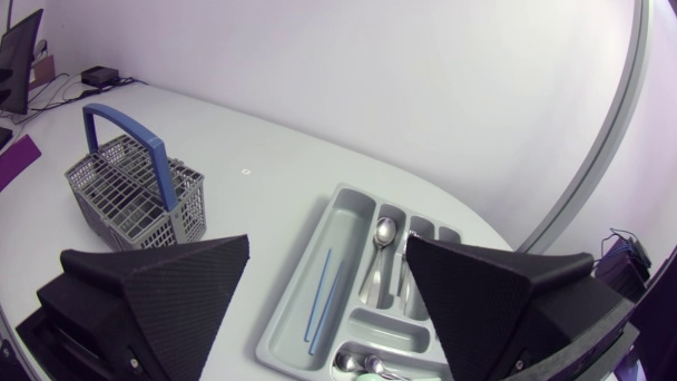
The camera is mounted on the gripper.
> Check whether the distance from the camera to point column 370, row 40 exceeds 110 cm. Reply YES or NO.
NO
> please estimate depth for point column 364, row 367
I'd estimate 28 cm.
> Checking: how far is point column 313, row 240 from my camera right now?
Around 38 cm.
> How far does the camera sit from point column 403, row 103?
65 cm or so.
> Could you estimate how far point column 519, row 88 is from the camera?
Maybe 54 cm.
